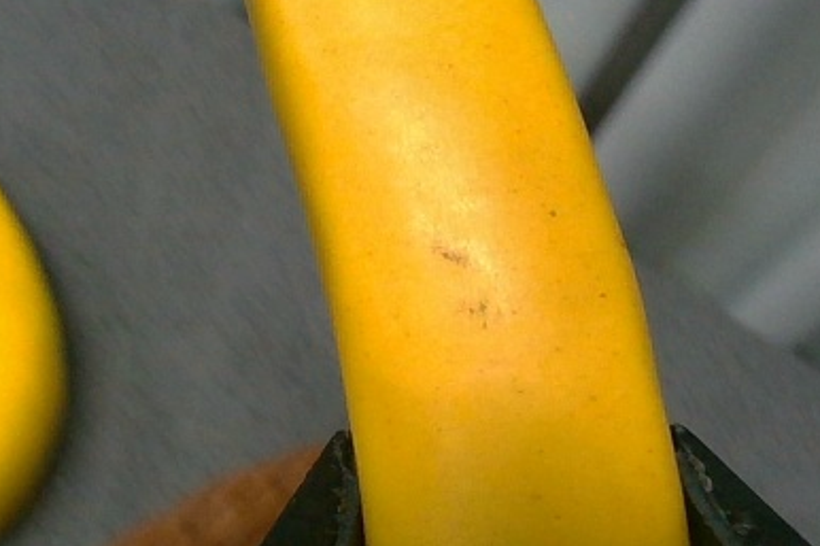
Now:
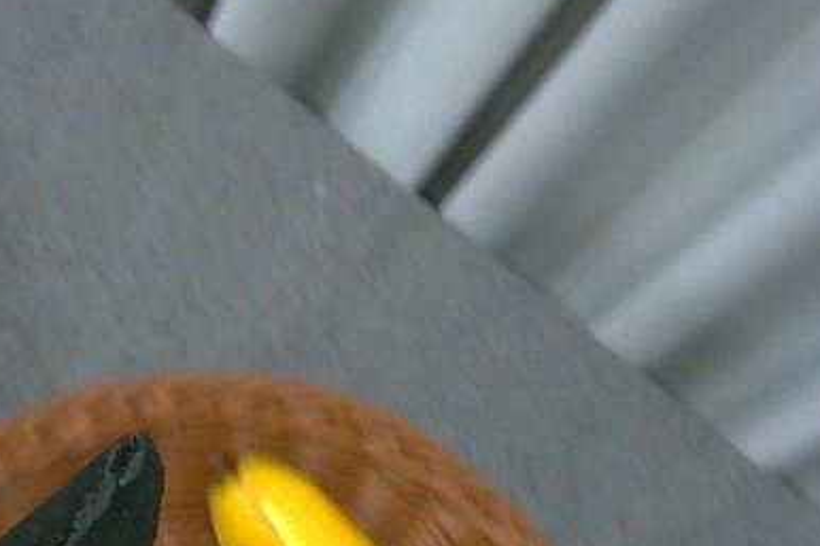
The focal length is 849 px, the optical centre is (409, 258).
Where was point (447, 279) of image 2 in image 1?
hidden
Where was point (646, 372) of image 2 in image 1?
[795, 351]
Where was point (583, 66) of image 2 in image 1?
[697, 35]
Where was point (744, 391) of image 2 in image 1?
out of view
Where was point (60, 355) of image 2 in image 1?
[190, 421]
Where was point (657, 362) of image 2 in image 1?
[807, 337]
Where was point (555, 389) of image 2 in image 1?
[700, 384]
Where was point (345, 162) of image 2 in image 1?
hidden
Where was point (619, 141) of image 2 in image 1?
[743, 109]
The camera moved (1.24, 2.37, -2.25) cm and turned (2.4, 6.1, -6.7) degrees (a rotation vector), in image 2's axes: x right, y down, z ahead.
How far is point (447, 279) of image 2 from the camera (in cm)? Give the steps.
In image 1: hidden, so can't triangulate
Depth: about 45.7 cm
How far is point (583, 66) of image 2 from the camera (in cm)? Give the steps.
In image 1: (697, 35)
Lens distortion: small
Corrected for the turn = (697, 35) rotated by (-2.4, -6.1, 6.7) degrees = (618, 107)
Disparity in y = 107 - 66 = 41 px
Pixels from centre = 107 - 258 = -151 px
Depth = (focal length * move down - pixels from centre * move ahead) / disparity = (849 * 2.37 - (-151) * (-2.25)) / 41 = (2012.13 - 339.75) / 41 = 1672.38 / 41 = 40.8 cm
